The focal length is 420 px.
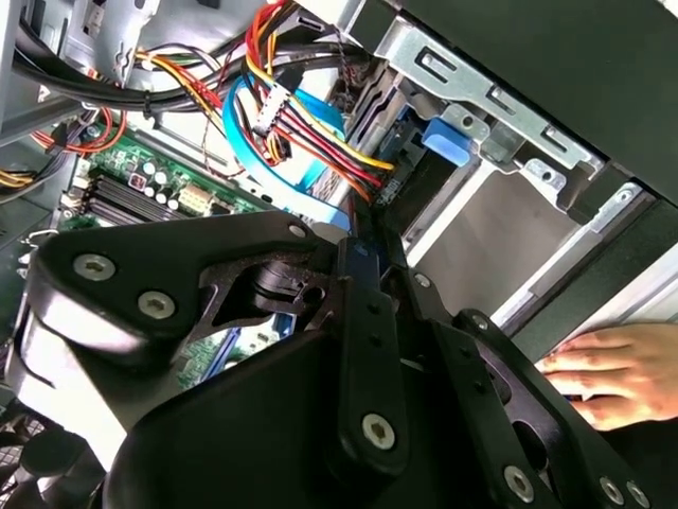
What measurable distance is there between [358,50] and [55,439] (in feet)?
1.152

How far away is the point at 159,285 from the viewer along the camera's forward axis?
7.5 cm

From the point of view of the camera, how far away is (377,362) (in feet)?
0.260

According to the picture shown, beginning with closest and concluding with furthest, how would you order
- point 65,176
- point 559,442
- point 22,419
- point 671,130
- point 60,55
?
point 559,442
point 671,130
point 60,55
point 65,176
point 22,419

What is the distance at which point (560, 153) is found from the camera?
0.132 m

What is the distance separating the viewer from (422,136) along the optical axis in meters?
0.141

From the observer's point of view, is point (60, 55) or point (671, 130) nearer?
point (671, 130)

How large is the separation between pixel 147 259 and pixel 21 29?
144mm

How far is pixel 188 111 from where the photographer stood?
0.246 metres

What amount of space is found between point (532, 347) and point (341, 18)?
137 mm

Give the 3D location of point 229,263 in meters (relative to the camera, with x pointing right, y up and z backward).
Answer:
(-0.024, -0.002, -0.092)

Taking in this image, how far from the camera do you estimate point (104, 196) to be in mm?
302

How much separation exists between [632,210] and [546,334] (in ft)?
0.180

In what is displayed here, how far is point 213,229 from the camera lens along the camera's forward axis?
9.6 cm

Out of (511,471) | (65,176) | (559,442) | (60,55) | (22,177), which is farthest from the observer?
(65,176)

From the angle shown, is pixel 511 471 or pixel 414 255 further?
pixel 414 255

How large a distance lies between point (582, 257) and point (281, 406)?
128 millimetres

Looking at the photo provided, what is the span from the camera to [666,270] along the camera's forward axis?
1.152ft

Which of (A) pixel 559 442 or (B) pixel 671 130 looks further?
(B) pixel 671 130

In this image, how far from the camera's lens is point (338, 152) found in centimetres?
14.6

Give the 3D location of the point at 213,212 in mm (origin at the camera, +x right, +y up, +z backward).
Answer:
(-89, 29, -299)

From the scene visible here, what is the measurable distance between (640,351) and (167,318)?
41.8cm

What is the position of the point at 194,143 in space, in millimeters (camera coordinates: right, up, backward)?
(-101, 77, -295)
